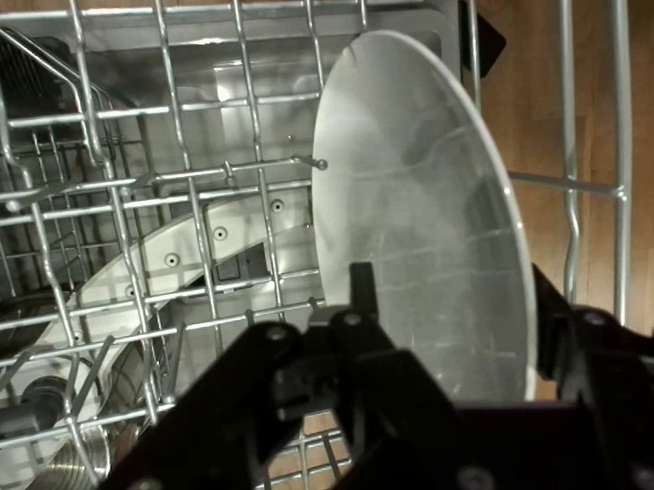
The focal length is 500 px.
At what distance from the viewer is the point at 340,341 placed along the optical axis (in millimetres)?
117

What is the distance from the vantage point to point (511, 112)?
3.044ft

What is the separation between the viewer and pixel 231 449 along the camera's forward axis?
0.292 ft

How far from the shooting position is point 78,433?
28.4 centimetres

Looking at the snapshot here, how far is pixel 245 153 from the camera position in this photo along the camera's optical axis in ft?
2.314

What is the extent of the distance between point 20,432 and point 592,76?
1034mm

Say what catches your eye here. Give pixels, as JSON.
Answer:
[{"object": "white plate", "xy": [419, 204]}]

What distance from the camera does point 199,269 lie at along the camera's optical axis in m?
0.331

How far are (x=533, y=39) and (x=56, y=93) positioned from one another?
78.5 centimetres

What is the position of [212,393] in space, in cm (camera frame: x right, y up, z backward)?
(-2.2, -2.9, -9.9)

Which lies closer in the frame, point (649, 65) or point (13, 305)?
point (13, 305)

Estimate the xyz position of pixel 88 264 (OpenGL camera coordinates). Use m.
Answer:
(-0.322, -0.026, -0.698)

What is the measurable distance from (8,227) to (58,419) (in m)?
0.457

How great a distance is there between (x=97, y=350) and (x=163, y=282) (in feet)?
0.194

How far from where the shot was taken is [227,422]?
9.1 cm

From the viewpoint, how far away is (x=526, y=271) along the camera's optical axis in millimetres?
139

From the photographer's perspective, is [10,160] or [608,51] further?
[608,51]

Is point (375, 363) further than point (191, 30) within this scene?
No
